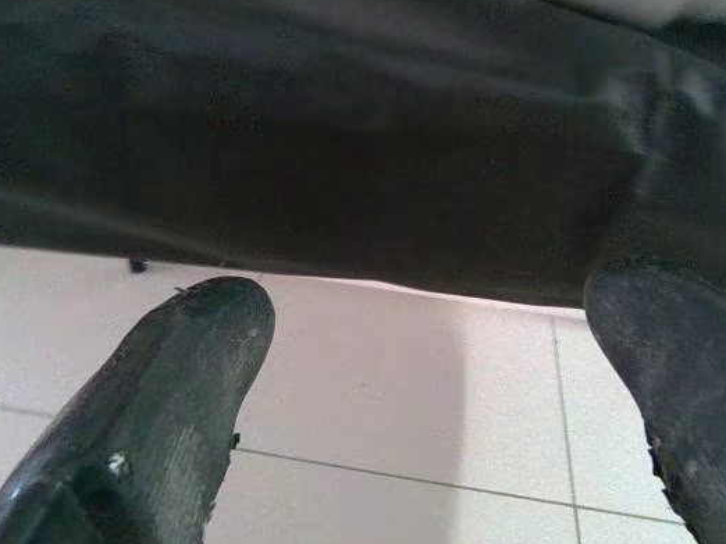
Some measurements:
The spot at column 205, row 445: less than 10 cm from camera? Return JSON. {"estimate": true}
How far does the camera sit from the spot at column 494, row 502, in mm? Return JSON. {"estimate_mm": 795}
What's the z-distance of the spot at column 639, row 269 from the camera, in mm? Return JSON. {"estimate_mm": 90}
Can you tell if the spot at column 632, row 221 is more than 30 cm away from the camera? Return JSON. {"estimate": false}
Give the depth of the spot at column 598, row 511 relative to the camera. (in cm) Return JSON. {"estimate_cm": 77.9}
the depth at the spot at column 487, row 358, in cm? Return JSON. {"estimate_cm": 88.5}
